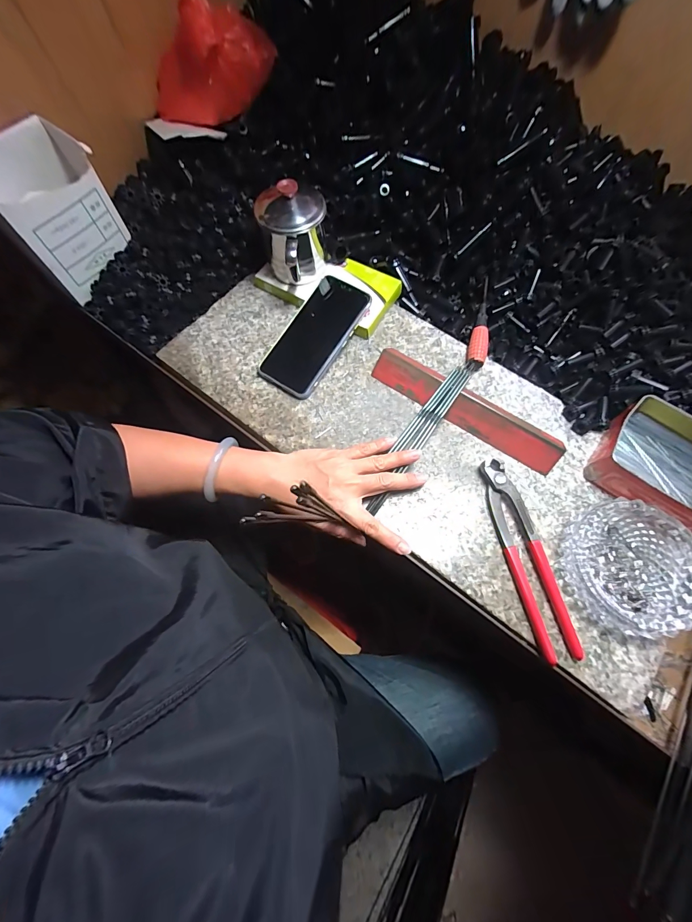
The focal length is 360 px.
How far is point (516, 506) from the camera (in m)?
0.357
